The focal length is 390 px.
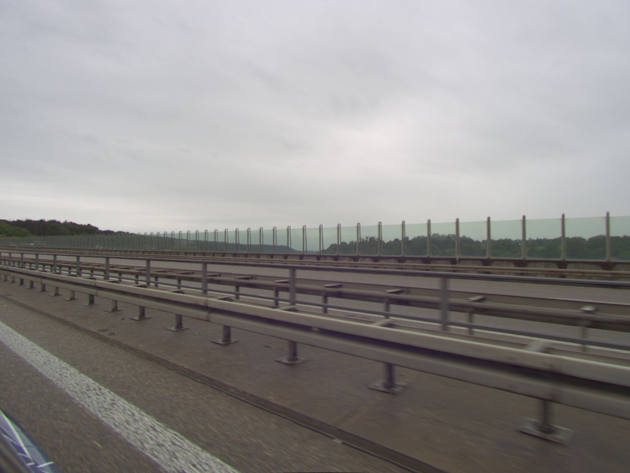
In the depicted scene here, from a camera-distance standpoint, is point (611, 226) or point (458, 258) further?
point (458, 258)

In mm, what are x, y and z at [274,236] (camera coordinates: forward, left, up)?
(37483, 3875, -29)

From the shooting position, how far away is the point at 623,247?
19.4 metres

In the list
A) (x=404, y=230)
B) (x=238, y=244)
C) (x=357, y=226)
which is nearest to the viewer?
(x=404, y=230)

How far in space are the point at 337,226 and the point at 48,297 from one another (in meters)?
23.2

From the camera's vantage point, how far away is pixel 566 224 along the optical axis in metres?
21.1

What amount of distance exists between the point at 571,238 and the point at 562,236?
0.45 m

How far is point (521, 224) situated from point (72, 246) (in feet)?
268

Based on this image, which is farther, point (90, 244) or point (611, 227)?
point (90, 244)

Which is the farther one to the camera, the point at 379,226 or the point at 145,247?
the point at 145,247

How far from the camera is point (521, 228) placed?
22.6 m

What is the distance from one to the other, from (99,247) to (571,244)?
230 ft

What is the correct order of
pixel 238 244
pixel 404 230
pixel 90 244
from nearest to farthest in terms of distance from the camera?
pixel 404 230, pixel 238 244, pixel 90 244

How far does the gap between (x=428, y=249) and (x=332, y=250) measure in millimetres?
8485

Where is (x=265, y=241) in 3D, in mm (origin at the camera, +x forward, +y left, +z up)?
(38621, 4840, -493)

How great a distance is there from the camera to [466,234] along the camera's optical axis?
980 inches

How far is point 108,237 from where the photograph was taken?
66279 millimetres

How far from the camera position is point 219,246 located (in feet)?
144

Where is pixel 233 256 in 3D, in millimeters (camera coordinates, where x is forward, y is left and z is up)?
(41633, 8539, -2048)

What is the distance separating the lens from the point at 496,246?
23506mm

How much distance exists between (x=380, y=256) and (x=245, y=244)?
16370 mm

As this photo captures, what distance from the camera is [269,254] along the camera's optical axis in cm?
3781

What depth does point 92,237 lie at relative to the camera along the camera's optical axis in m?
71.9
